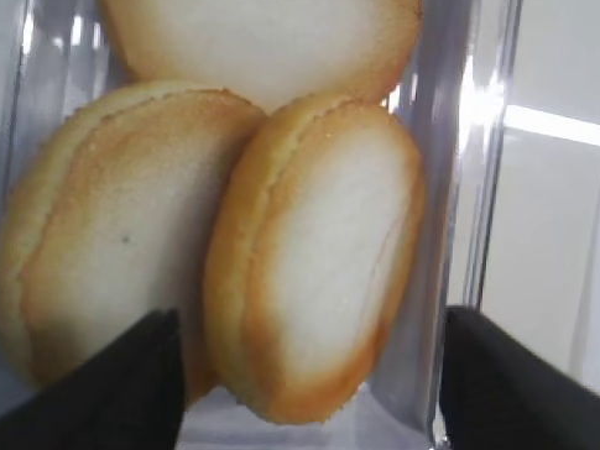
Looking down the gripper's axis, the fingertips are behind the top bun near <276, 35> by nine centimetres.
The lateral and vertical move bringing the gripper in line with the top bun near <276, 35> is one centimetre to the left and six centimetres up.
